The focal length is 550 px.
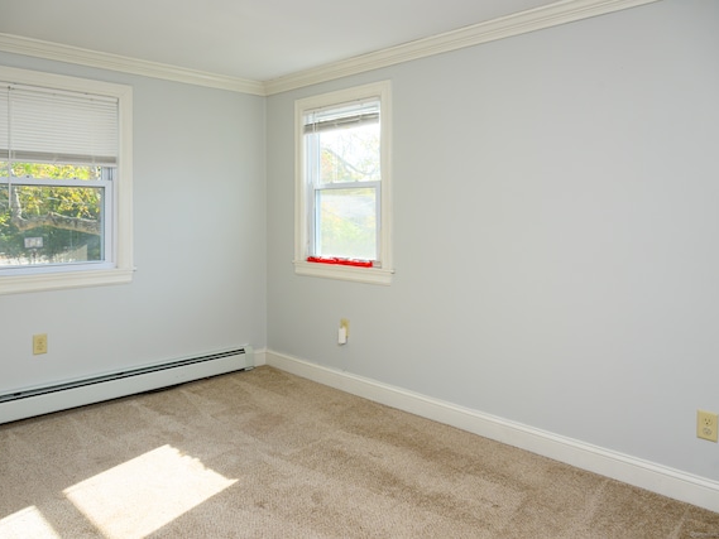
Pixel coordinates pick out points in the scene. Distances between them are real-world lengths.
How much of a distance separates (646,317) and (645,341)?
11cm

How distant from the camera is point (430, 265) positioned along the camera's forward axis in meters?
3.46

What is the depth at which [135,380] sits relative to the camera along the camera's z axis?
3.80 m

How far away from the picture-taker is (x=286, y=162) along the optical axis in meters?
4.42

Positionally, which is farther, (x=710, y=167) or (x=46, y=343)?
(x=46, y=343)

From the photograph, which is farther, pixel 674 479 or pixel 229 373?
pixel 229 373

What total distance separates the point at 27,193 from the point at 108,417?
4.91ft

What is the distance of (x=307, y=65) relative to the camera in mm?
3914

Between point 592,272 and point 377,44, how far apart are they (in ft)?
6.17

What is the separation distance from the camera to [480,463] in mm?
2867

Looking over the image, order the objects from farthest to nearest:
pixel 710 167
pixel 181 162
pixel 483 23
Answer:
pixel 181 162, pixel 483 23, pixel 710 167

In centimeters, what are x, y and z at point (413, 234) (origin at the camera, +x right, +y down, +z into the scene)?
(35, -23, 354)

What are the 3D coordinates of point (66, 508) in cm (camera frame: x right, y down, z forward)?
(-128, 104, 239)

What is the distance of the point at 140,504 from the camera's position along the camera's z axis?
2.44 metres

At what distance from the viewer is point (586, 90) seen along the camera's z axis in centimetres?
273

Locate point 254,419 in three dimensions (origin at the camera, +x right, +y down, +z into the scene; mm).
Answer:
(-657, 941, 3458)

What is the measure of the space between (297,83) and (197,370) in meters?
2.30

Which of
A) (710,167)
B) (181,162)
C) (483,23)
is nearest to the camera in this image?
(710,167)

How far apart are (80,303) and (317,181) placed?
6.19 feet

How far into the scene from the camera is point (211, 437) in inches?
125

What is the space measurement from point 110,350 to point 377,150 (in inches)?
90.3

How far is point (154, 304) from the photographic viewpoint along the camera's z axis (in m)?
4.01

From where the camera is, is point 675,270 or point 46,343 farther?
point 46,343
